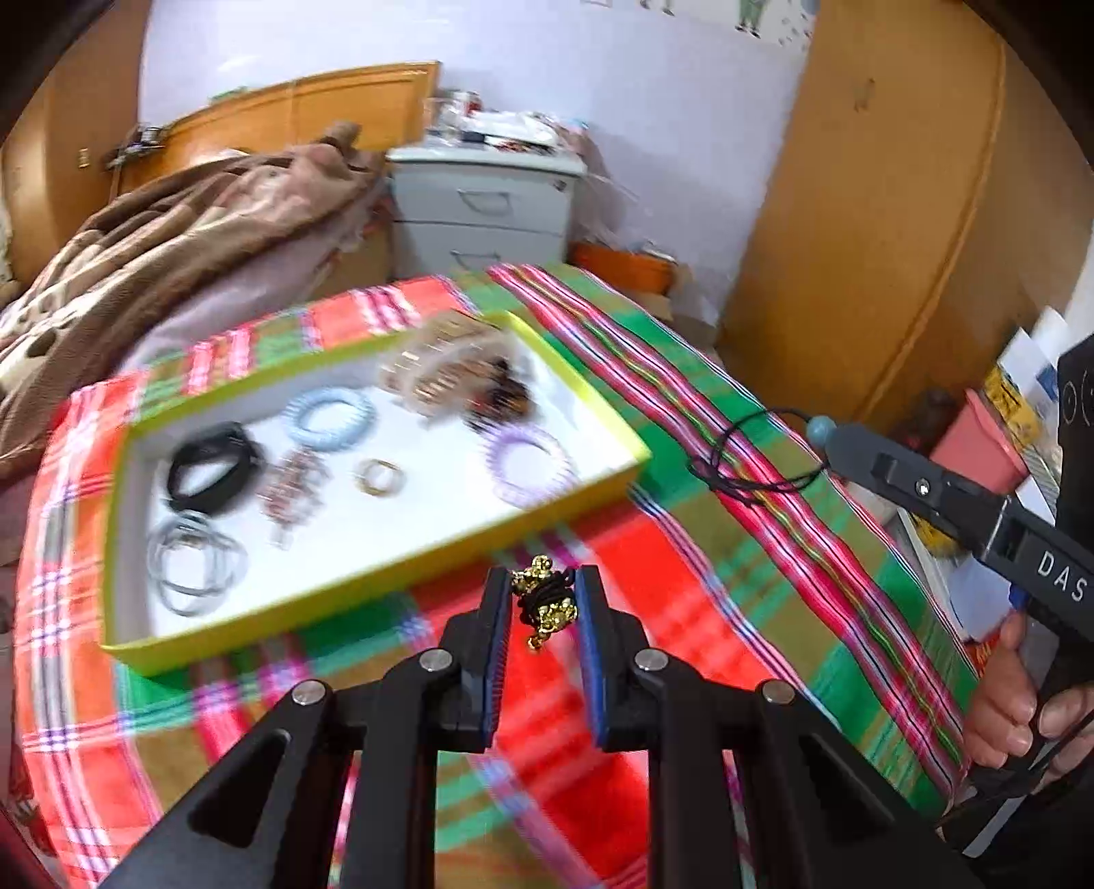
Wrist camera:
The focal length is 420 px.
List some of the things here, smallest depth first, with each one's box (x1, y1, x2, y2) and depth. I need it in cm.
gold ring: [356, 459, 405, 496]; 20.6 cm
blue spiral hair tie: [284, 387, 375, 452]; 22.1 cm
purple spiral hair tie: [485, 424, 576, 509]; 23.6 cm
gray drawer cabinet: [388, 145, 585, 279]; 73.3 cm

